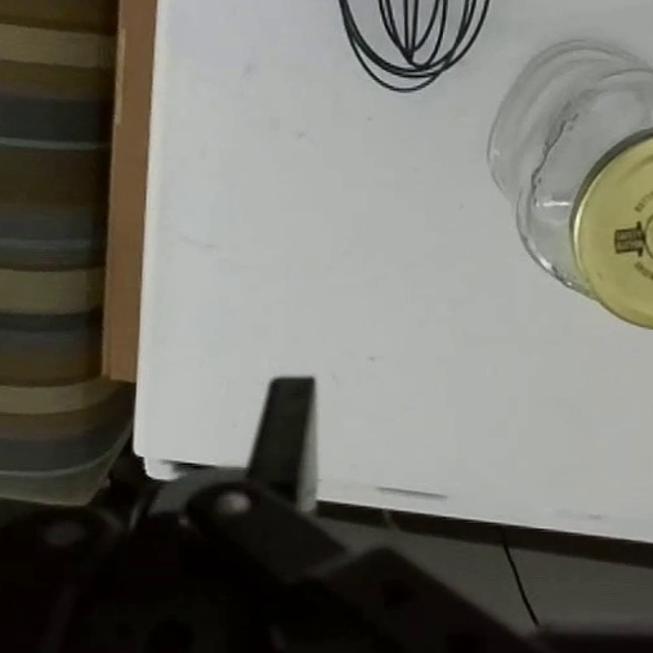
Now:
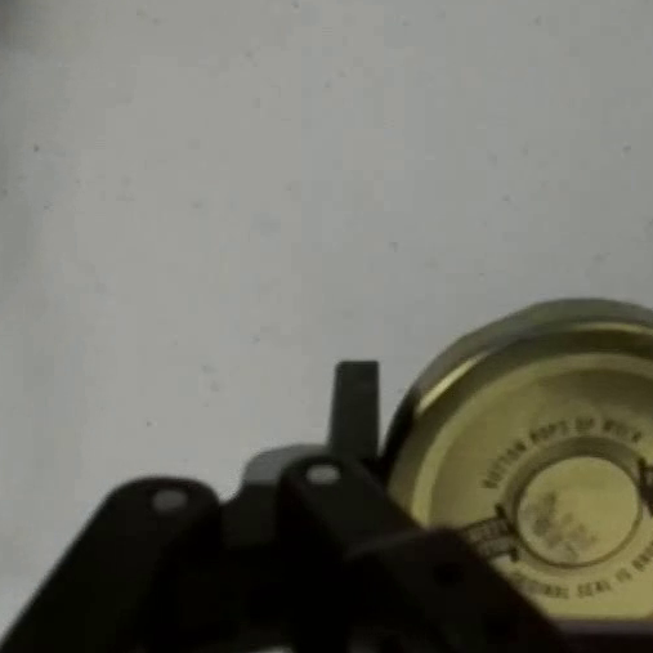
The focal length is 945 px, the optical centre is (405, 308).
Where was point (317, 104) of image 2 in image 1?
out of view
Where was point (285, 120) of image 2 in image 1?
out of view
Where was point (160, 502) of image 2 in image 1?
on the gripper
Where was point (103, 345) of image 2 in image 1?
out of view
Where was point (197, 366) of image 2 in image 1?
out of view
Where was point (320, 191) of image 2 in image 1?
out of view
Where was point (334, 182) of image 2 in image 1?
out of view
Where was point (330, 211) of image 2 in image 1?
out of view
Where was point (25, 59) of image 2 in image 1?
out of view
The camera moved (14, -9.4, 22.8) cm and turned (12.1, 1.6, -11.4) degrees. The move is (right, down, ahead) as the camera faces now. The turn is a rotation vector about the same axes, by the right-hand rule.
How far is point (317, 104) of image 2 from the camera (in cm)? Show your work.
Match in image 1: out of view, so can't triangulate
Estimated depth ≈ 21.6 cm
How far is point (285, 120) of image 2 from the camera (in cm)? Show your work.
Match in image 1: out of view, so can't triangulate
Estimated depth ≈ 21.7 cm
